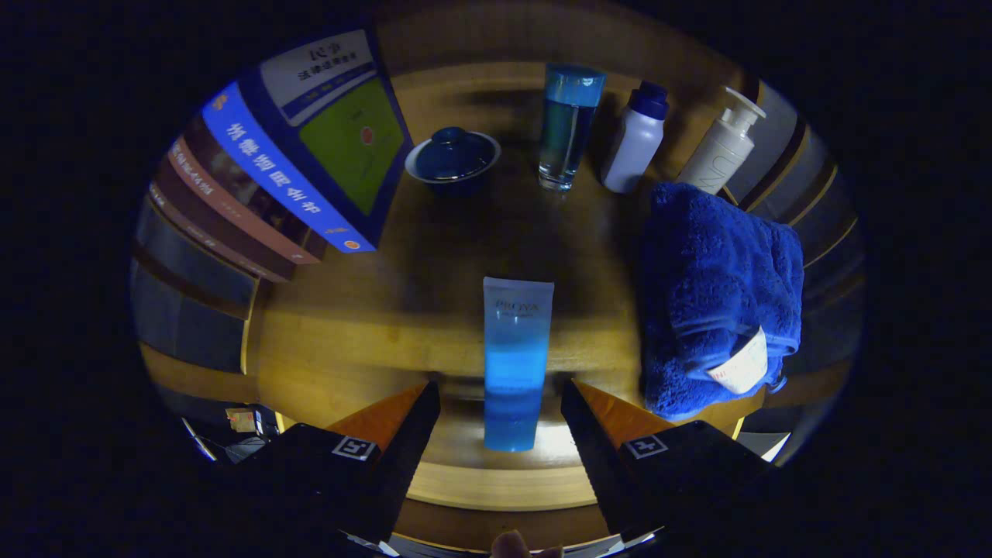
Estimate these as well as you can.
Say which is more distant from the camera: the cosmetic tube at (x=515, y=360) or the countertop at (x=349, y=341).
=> The countertop.
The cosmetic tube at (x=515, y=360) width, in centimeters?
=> About 3.7 cm.
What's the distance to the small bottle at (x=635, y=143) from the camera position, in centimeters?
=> About 13.9 cm.
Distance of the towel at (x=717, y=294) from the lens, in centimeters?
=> About 9.4 cm.
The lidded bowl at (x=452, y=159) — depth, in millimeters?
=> About 161 mm.
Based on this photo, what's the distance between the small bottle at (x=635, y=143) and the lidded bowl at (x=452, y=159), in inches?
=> About 5.4 in.
